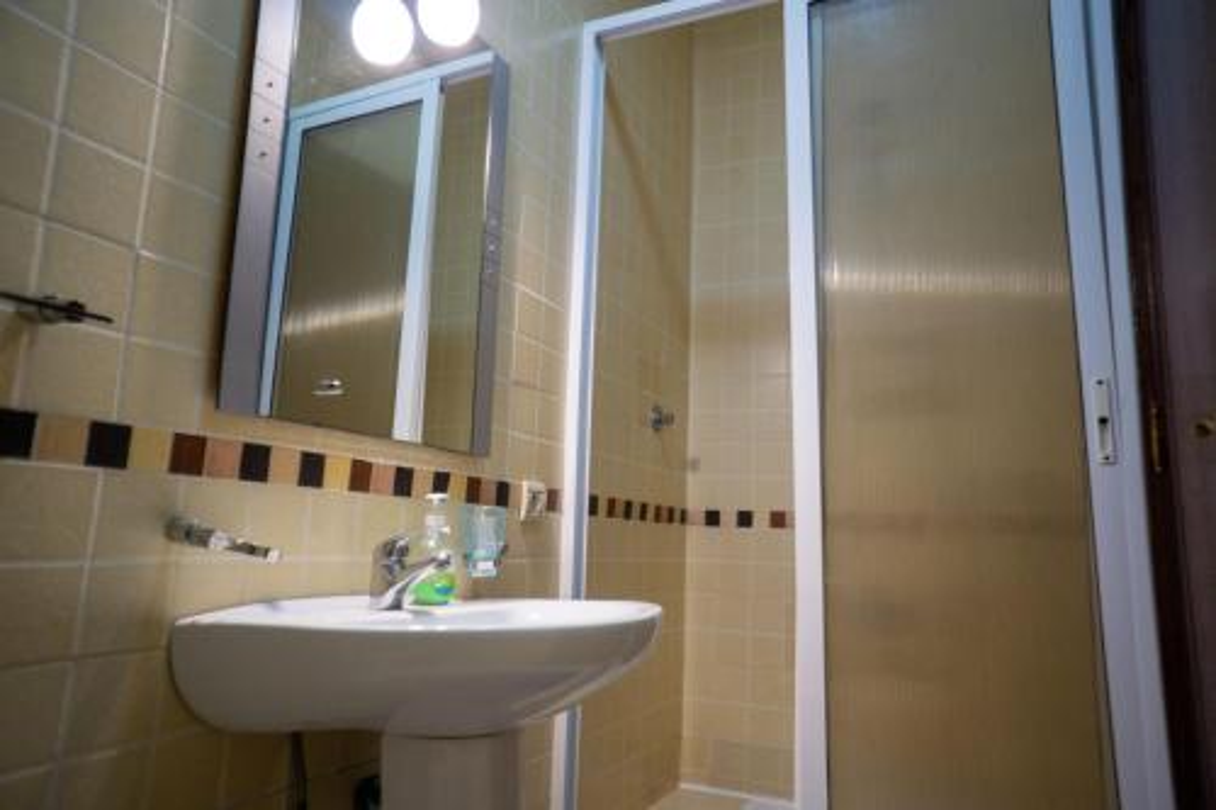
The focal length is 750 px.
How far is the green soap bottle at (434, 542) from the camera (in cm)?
123.0
